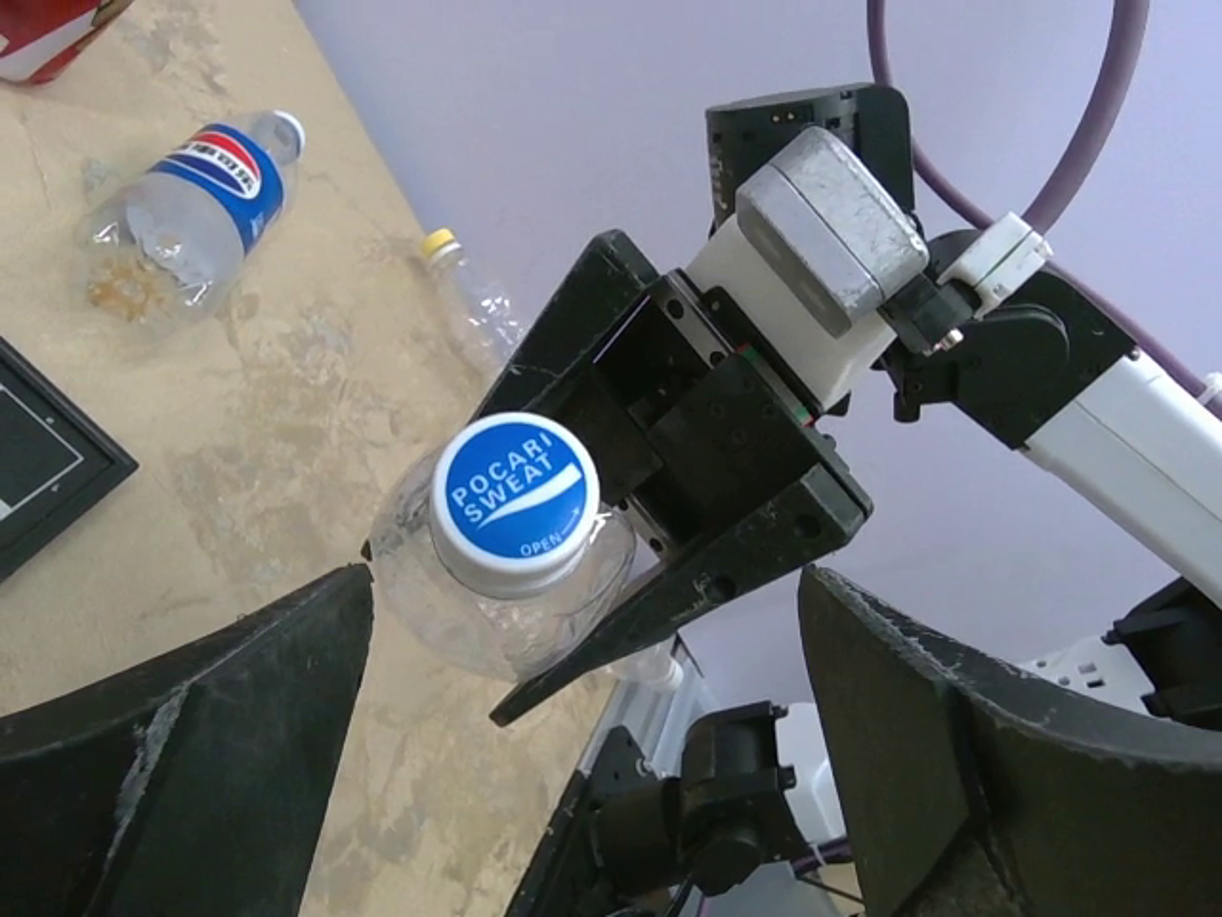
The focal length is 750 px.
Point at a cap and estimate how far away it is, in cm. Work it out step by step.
Pixel: (516, 478)
Edges: (515, 413), (515, 597)
Span in the image = 597 - 413 = 184 px
True span: about 3.3 cm
Distance from the camera = focal length * true span / span in the image = 750 * 3.3 / 184 = 13.5 cm
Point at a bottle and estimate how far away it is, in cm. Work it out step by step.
Pixel: (167, 247)
Edges: (157, 163), (239, 273)
Span in the image = sqrt((239 - 157)^2 + (273 - 163)^2) = 137 px
True span: about 6.5 cm
Distance from the camera = focal length * true span / span in the image = 750 * 6.5 / 137 = 35.6 cm
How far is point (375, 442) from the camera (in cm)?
49.0
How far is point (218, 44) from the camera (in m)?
0.537
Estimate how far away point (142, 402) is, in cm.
34.9
